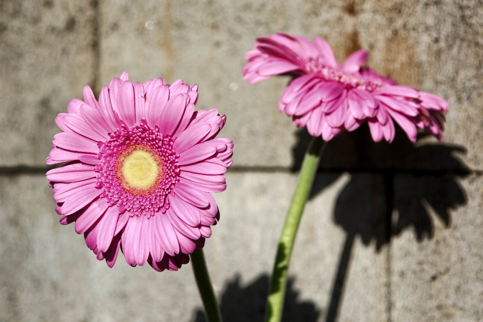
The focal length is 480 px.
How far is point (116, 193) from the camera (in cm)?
26.7
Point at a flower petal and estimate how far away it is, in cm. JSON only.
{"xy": [107, 229], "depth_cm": 25.9}
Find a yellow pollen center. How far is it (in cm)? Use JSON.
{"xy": [140, 169], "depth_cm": 27.6}
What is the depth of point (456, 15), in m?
0.412
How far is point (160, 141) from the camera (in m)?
0.266
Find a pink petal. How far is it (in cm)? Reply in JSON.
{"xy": [141, 241], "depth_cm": 25.7}
